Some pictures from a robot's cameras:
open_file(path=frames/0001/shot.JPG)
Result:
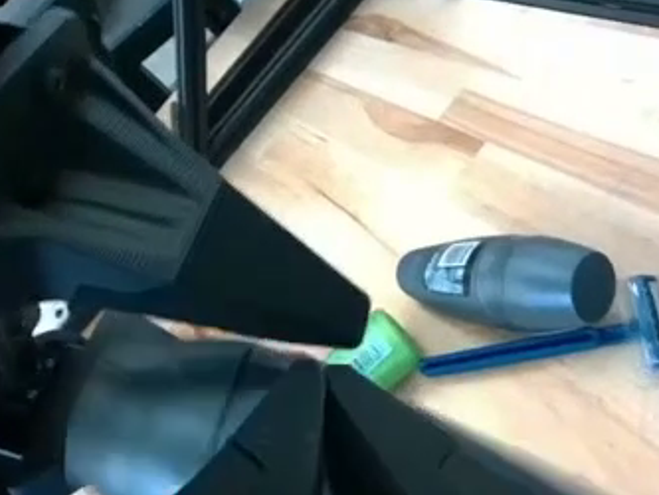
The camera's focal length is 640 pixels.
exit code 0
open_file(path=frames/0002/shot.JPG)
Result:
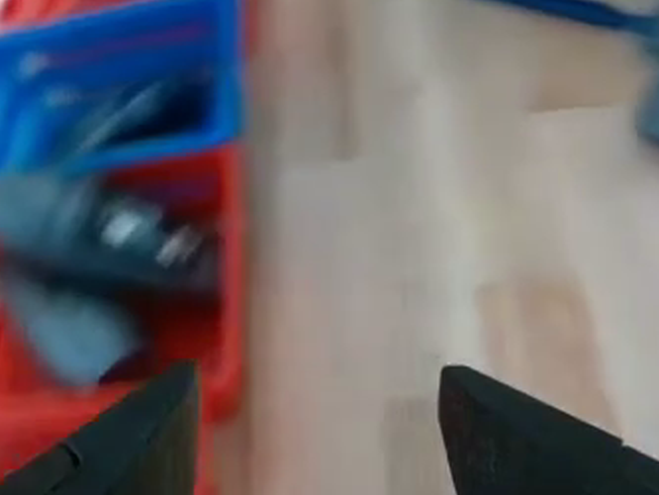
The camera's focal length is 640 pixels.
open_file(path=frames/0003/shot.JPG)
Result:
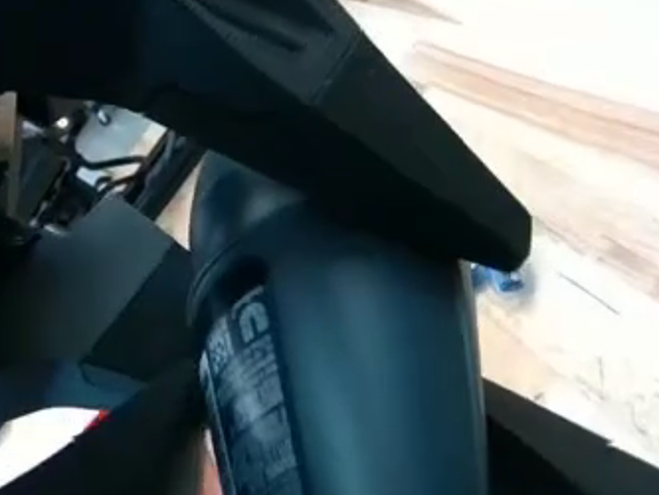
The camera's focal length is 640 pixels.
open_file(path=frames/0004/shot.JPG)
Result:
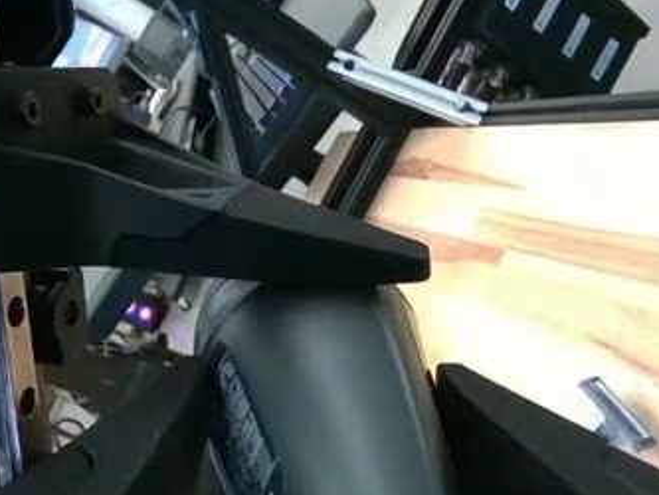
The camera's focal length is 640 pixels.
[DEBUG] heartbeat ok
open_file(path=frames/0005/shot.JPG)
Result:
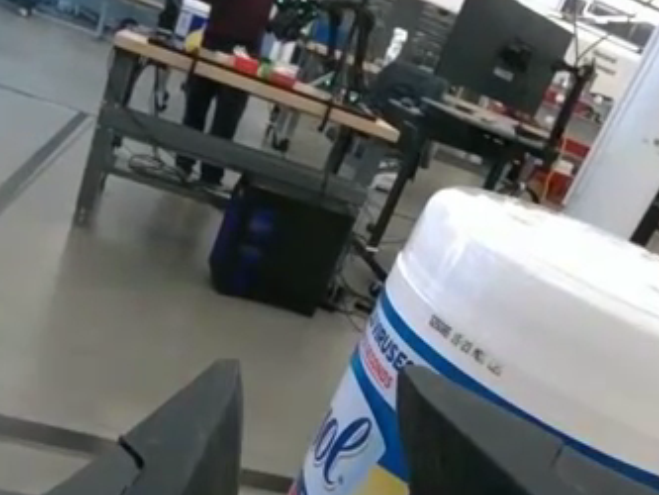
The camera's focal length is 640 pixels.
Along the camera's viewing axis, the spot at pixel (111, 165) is 117.7 in out.
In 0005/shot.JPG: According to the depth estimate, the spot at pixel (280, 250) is 111.7 in from the camera.
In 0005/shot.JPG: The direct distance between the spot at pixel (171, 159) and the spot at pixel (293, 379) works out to 60.2 in.
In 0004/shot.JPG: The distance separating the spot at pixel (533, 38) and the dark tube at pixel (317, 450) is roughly 25.0 in.
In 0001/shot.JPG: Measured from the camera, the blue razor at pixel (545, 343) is 12.0 in away.
